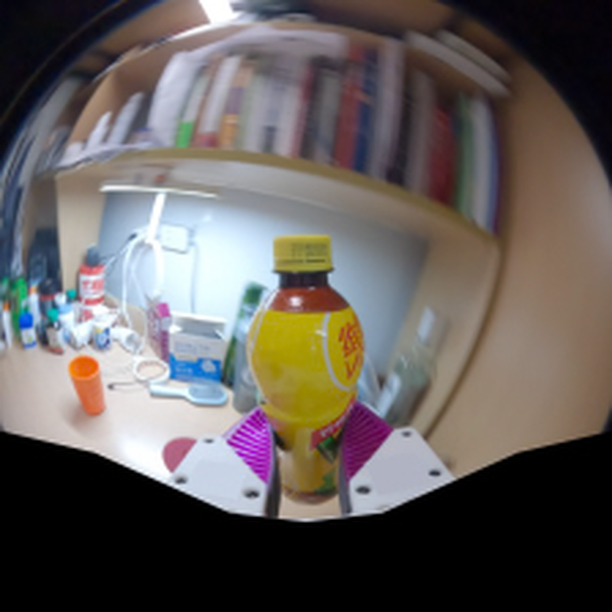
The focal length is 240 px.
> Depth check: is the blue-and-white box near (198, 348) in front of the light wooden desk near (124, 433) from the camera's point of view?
No
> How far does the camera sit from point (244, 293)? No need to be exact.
It's roughly 48cm from the lens.
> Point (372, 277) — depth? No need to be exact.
Point (372, 277) sits about 67cm away.
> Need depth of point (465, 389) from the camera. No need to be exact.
About 33cm.
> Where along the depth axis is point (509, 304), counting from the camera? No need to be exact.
The depth is 27cm.
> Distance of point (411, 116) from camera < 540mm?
Yes
